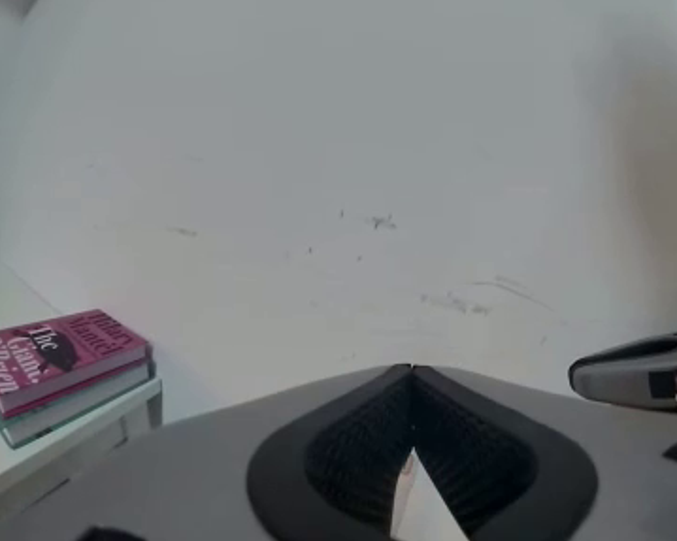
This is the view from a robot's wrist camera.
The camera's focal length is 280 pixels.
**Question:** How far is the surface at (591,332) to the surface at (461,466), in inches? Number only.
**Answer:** 13.8

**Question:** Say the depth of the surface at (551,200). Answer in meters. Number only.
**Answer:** 0.270

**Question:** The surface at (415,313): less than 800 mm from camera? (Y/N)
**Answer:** Y

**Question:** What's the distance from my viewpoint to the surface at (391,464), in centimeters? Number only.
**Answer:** 9.1

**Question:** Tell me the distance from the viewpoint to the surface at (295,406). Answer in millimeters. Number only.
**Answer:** 83

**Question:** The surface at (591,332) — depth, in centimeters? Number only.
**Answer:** 27.7

